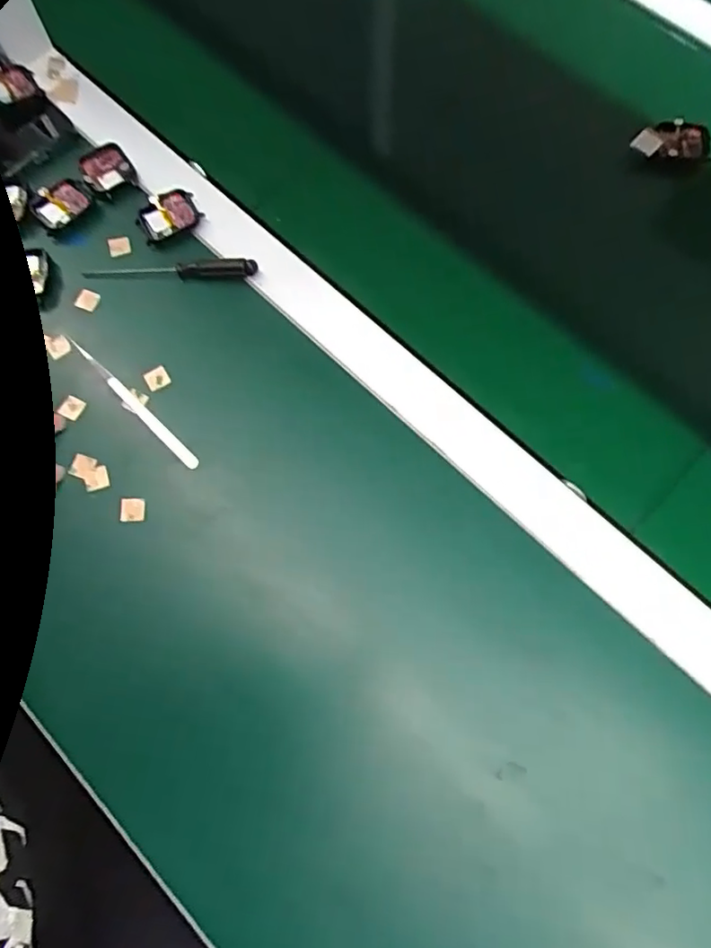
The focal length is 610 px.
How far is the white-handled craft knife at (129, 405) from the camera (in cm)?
42.9
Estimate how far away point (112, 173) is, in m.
0.488
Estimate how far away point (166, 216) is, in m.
0.472
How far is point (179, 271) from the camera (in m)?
0.457
